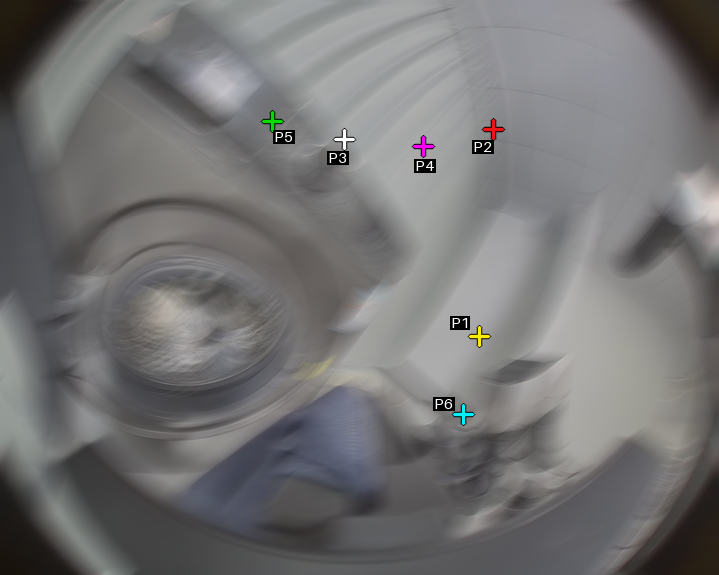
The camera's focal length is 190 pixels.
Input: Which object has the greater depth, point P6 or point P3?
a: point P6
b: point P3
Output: a
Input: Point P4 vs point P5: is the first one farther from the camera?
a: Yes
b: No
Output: a
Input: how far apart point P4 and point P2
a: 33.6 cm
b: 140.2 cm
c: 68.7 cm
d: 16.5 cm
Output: b
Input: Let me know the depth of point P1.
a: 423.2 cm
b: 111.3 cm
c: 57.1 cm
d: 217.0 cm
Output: d
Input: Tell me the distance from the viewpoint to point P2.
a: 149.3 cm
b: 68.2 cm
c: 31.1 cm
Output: a
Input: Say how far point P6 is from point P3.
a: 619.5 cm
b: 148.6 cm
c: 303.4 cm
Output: c
